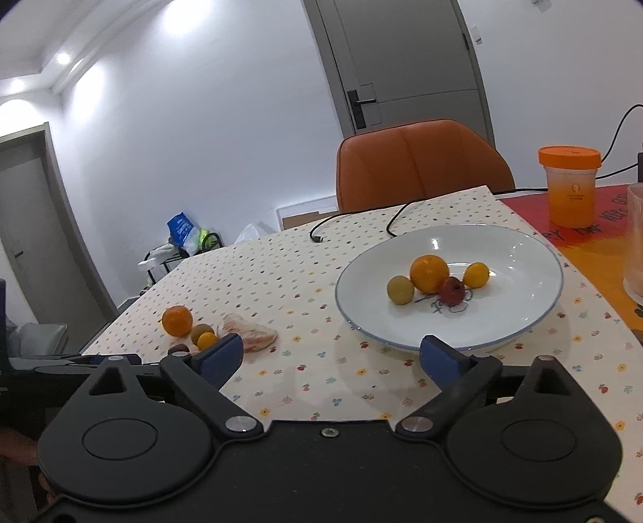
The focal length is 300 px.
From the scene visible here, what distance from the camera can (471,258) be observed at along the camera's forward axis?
0.302 m

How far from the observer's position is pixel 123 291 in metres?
2.432

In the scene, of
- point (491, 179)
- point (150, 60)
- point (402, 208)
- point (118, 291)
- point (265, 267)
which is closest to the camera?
point (265, 267)

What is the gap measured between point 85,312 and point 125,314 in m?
2.490

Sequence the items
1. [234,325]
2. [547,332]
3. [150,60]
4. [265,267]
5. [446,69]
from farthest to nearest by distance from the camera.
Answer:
[150,60]
[446,69]
[265,267]
[234,325]
[547,332]

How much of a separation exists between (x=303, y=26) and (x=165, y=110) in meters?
1.082

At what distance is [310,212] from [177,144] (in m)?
1.063

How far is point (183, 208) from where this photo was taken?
6.436ft

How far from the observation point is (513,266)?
0.853ft

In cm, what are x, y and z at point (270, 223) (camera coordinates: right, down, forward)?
(-39.0, -28.4, 192.9)

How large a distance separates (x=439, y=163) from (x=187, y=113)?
1.731 m

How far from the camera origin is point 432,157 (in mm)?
708

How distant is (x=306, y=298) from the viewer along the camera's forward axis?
0.345m

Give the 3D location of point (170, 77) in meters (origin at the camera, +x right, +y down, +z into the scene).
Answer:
(-1.098, -1.294, 1.540)

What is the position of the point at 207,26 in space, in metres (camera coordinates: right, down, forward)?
(-0.801, -1.564, 1.363)

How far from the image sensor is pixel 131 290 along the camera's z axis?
240.8cm

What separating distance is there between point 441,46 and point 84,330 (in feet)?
11.475

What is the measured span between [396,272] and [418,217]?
212mm

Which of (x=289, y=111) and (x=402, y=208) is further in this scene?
(x=289, y=111)

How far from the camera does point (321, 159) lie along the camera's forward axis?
1.717 metres

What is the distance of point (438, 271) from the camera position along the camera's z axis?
0.876ft

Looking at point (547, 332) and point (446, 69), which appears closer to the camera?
point (547, 332)

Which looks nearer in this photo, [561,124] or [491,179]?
[491,179]
